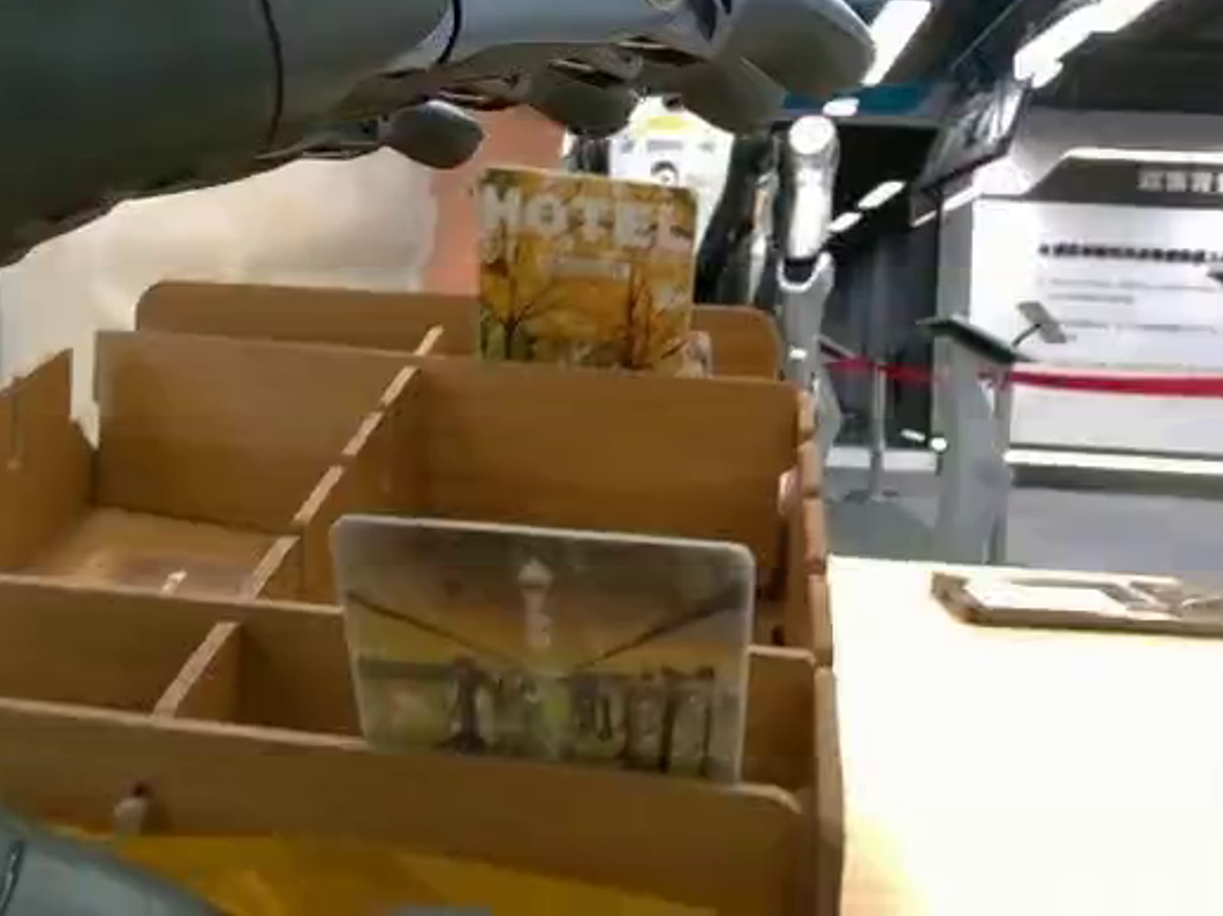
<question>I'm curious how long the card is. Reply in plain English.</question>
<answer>Best guess, 54 millimeters.</answer>
